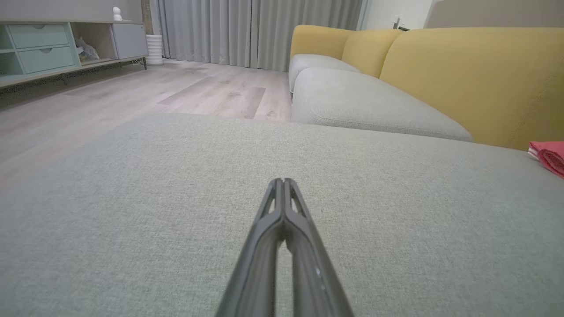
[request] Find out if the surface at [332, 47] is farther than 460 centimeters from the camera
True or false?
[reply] false
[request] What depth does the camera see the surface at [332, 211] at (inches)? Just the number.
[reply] 8.7
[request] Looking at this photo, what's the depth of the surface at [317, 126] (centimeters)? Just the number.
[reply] 44.7
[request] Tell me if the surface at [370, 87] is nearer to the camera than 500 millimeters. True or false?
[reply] false
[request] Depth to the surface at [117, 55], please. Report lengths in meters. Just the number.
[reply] 2.015
